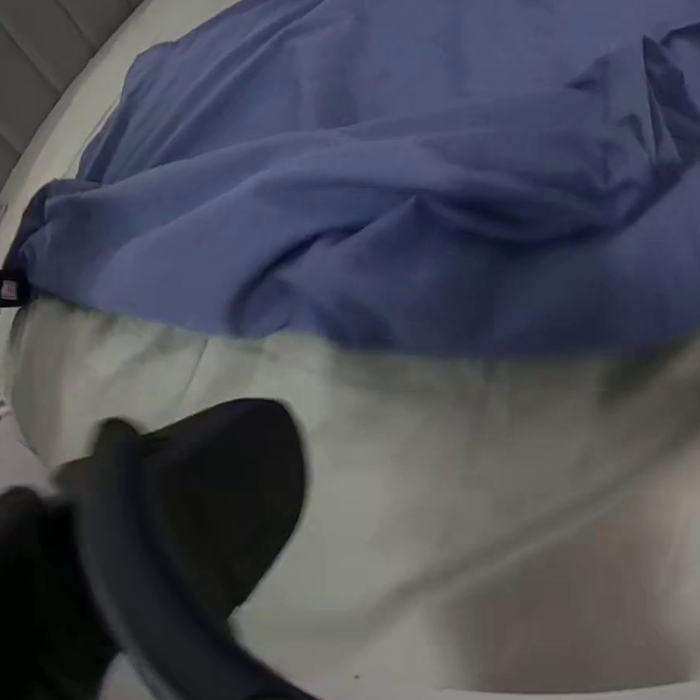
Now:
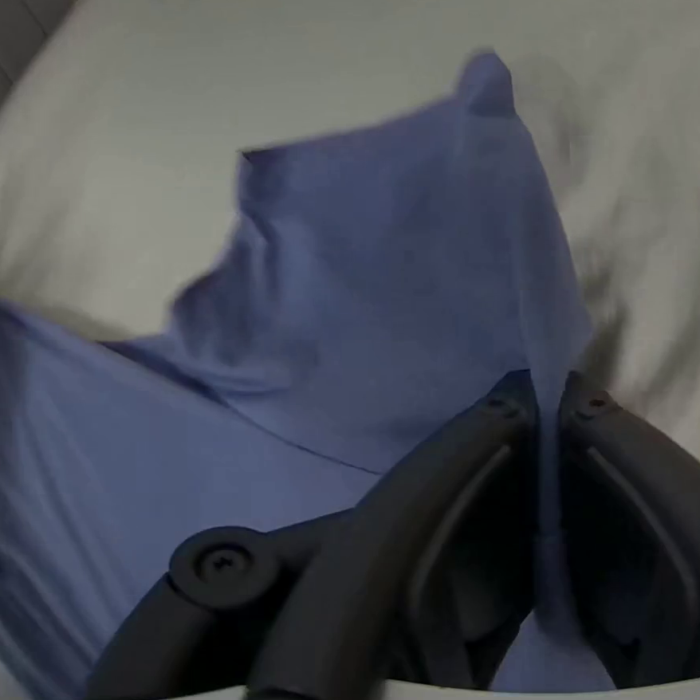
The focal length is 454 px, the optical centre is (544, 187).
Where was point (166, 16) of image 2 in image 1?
out of view
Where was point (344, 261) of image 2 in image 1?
out of view
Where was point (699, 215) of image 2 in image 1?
out of view
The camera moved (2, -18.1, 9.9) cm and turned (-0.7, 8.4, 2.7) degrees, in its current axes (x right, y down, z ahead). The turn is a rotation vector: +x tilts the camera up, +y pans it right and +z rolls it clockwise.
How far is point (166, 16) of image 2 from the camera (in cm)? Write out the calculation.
Match in image 1: out of view, so can't triangulate
Estimated depth ≈ 39.1 cm
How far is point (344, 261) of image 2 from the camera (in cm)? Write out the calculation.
Match in image 1: out of view, so can't triangulate
Estimated depth ≈ 18.1 cm
